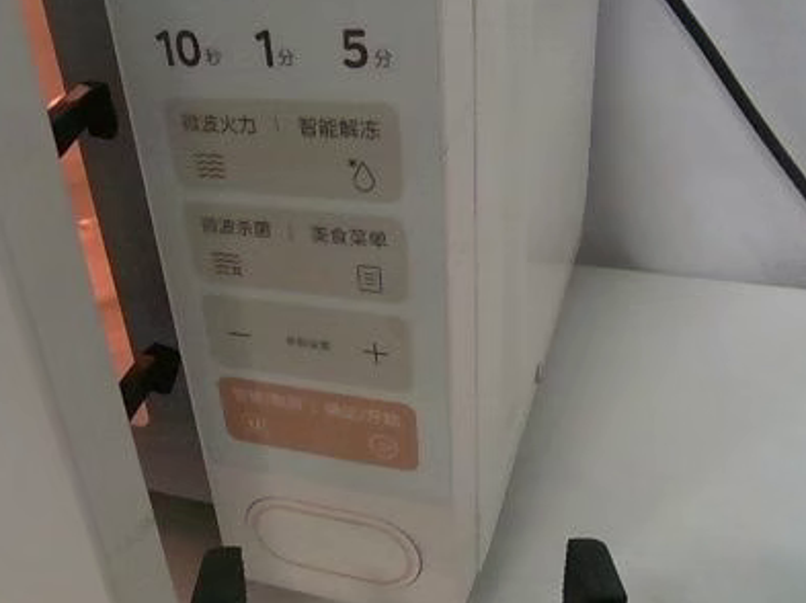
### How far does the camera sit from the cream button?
It's 9.8 inches away.

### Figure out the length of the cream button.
I'd say 2.2 inches.

